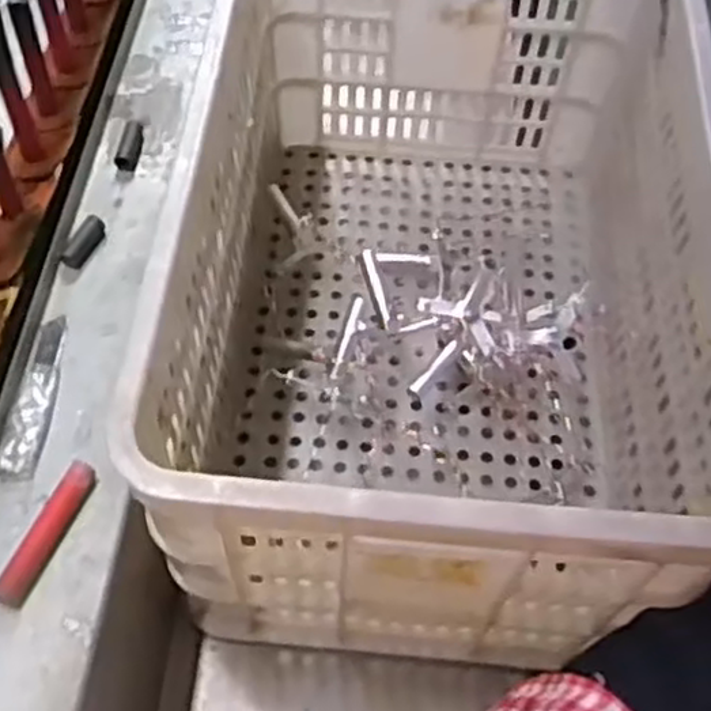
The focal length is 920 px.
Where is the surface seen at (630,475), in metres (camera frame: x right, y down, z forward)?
(0.212, 0.092, 0.721)

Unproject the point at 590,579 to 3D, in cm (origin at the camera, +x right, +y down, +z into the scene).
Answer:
(13.5, 12.9, 53.7)

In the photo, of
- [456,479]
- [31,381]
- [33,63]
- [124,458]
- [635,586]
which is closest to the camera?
[124,458]

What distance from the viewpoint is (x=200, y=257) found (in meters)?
0.608

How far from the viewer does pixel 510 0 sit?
81.8 cm

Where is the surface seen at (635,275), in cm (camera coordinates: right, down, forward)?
(22.2, -6.4, 73.1)

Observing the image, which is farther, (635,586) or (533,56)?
(533,56)

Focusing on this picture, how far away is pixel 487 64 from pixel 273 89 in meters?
0.211

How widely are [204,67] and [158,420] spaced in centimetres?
25.4

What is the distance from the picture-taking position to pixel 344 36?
850 mm

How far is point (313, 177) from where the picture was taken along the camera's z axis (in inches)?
37.79

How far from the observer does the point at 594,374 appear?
2.739 ft

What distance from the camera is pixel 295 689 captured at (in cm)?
69.9

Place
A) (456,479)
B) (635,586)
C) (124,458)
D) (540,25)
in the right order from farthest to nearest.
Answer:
(540,25)
(456,479)
(635,586)
(124,458)

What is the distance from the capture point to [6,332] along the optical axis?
614 mm

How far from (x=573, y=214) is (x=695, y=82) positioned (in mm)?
312

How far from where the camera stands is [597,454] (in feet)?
2.592

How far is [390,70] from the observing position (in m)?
0.883

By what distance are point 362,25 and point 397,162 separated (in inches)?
6.81

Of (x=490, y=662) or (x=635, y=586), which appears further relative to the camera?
(x=490, y=662)

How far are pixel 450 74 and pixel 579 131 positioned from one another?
150 mm

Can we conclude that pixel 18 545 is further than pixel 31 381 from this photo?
No

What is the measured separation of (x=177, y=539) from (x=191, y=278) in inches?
6.46
